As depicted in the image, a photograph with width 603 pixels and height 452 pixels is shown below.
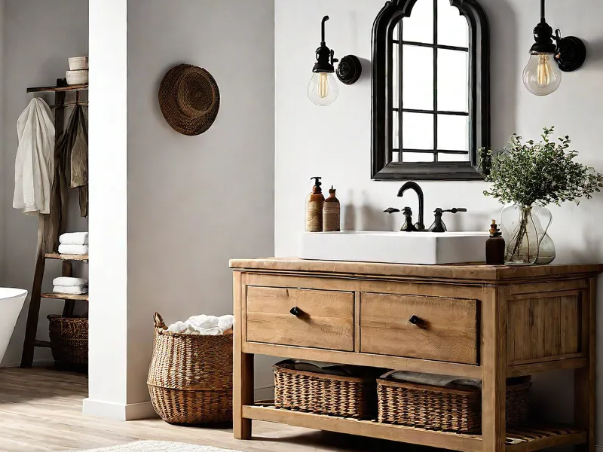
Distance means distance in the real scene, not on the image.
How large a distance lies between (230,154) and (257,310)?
115 centimetres

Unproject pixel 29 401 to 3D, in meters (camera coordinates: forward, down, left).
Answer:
(5.03, 0.88, 1.37)

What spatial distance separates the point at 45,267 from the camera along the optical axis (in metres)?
6.40

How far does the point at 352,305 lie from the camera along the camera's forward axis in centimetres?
370

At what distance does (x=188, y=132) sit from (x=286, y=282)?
1151 mm

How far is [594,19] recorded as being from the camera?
3.70m

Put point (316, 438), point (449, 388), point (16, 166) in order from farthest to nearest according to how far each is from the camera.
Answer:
point (16, 166) > point (316, 438) > point (449, 388)

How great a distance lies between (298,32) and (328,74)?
415 mm

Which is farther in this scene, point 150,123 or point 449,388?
point 150,123

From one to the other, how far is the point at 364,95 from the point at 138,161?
1061 millimetres

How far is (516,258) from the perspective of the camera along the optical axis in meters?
3.61

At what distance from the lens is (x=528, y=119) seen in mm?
3880

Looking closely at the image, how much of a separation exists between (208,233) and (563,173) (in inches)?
73.8

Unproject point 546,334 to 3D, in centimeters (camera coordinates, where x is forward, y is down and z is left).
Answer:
(352, 38, -85)

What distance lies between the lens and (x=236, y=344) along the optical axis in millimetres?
4096

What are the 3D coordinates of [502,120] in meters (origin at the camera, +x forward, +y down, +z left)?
(3.95, -0.41, -0.78)

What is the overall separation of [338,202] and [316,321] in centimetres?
65

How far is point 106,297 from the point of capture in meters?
4.59

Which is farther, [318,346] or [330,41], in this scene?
[330,41]

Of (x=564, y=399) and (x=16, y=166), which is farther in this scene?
(x=16, y=166)

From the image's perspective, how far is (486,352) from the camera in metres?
3.35

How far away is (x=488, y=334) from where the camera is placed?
3.34 metres

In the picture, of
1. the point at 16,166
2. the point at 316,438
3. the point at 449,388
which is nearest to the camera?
the point at 449,388
